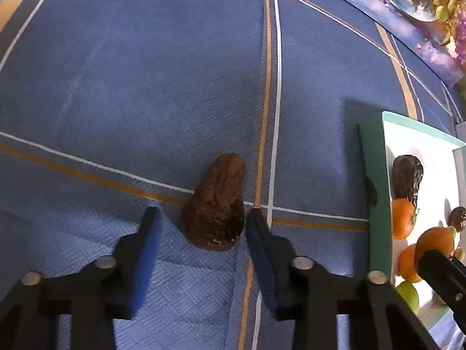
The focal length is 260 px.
The longest side of the wrinkled brown fruit is approximately 4.8 centimeters.
